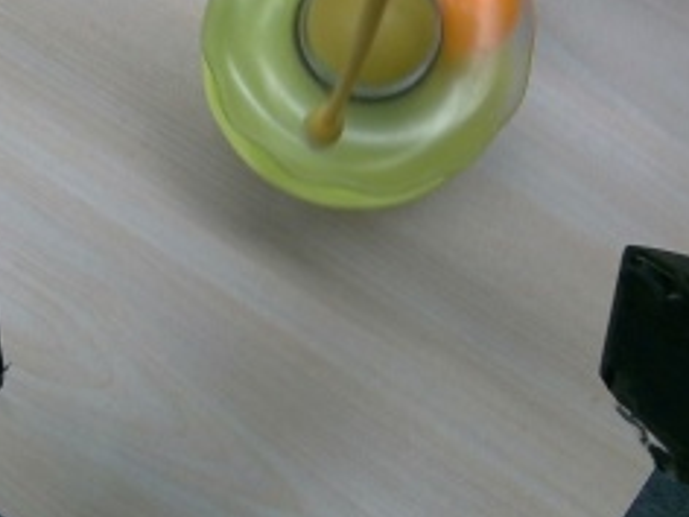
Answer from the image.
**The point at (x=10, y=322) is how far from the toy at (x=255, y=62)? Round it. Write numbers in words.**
thirteen centimetres

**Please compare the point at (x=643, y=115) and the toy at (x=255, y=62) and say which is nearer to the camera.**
the toy at (x=255, y=62)

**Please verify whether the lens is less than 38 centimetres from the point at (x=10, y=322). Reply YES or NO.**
YES

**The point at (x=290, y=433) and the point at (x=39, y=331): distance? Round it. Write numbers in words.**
nine centimetres

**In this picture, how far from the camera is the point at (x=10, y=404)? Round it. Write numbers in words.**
twenty-one centimetres

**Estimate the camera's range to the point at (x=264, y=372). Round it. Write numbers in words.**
twenty-two centimetres

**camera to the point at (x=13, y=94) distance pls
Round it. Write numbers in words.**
twenty centimetres

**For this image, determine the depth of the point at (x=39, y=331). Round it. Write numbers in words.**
twenty-one centimetres

